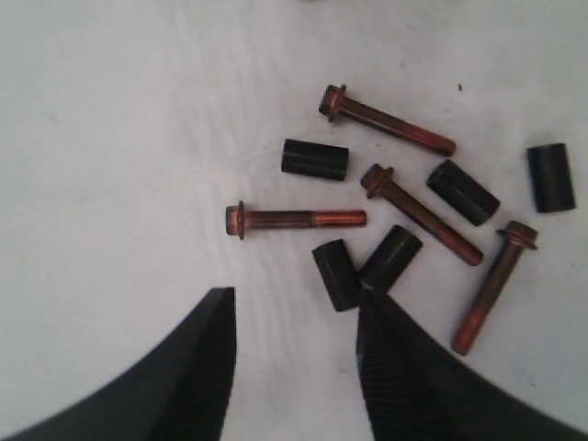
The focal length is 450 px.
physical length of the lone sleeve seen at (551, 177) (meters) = 0.036
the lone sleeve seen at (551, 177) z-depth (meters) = 0.240
